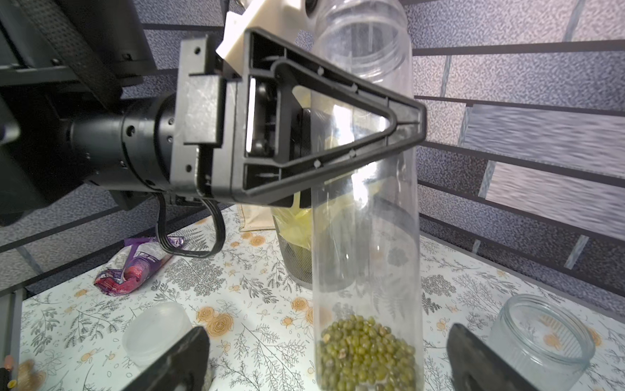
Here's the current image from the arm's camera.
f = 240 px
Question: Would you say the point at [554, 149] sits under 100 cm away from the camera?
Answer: Yes

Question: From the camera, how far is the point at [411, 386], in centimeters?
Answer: Approximately 10.3 cm

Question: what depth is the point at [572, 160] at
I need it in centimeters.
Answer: Approximately 39.3 cm

